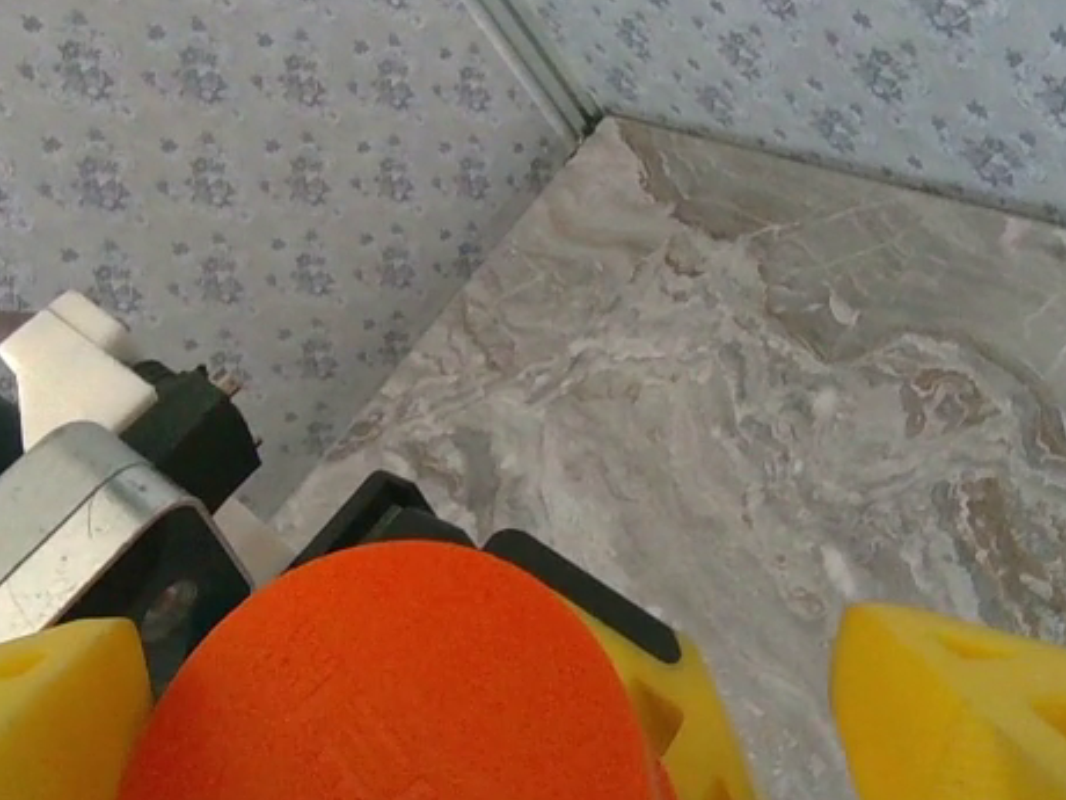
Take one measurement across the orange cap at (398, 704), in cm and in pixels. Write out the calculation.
Real size ≈ 4.6 cm
Edges: (161, 704), (626, 704)
Size in the image = 626 - 161 = 465 px
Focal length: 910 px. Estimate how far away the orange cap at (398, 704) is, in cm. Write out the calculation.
Distance = focal length * real size / size in the image = 910 * 4.6 / 465 = 9.0 cm
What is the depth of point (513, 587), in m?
0.09
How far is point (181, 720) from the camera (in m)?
0.09
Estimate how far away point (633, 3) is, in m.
0.70
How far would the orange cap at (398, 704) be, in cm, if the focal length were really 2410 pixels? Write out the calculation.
Distance = focal length * real size / size in the image = 2410 * 4.6 / 465 = 23.8 cm
